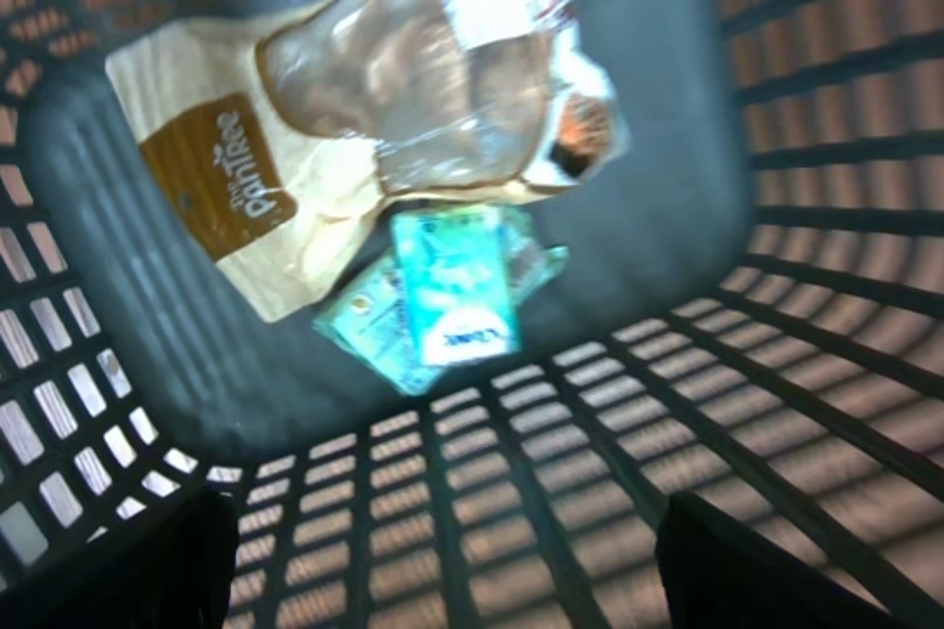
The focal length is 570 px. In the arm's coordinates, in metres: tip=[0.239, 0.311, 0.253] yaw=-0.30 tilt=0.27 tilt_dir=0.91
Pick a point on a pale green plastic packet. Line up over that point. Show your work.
Pale green plastic packet: pixel (360, 322)
Going straight down, the gripper lands at: (404, 311)
Gap right in the image ≈ -0.022 m
Gap up in the image ≈ -0.011 m
Image right, in the arm's axes = (cos(yaw), sin(yaw)) = (cos(-0.30), sin(-0.30)) = (0.955, -0.296)
Image up, in the arm's axes = (-sin(yaw), cos(yaw)) = (0.296, 0.955)
Move = gap right × image right + gap up × image up = -0.022 × (0.955, -0.296) + (-0.011) × (0.296, 0.955) = (-0.024, -0.004) m
Goal = tip + move = (0.239, 0.311) + (-0.024, -0.004) = (0.215, 0.307) m
Distance to move = √((-0.024)² + (-0.004)²) = 0.024 m
Lined up before the move (within 0.02 m)? 0.024 ≥ 0.02, so no
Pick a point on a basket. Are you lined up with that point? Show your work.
Basket: pixel (757, 367)
Going straight down, the gripper lands at: (404, 311)
Gap right in the image ≈ 0.150 m
Gap up in the image ≈ -0.017 m
Image right, in the arm's axes = (cos(yaw), sin(yaw)) = (cos(-0.30), sin(-0.30)) = (0.955, -0.296)
Image up, in the arm's axes = (-sin(yaw), cos(yaw)) = (0.296, 0.955)
Move = gap right × image right + gap up × image up = 0.150 × (0.955, -0.296) + (-0.017) × (0.296, 0.955) = (0.138, -0.061) m
Goal = tip + move = (0.239, 0.311) + (0.138, -0.061) = (0.377, 0.250) m
Distance to move = √(0.138² + (-0.061)²) = 0.151 m
Lined up (within 0.02 m)? 0.151 ≥ 0.02, so no
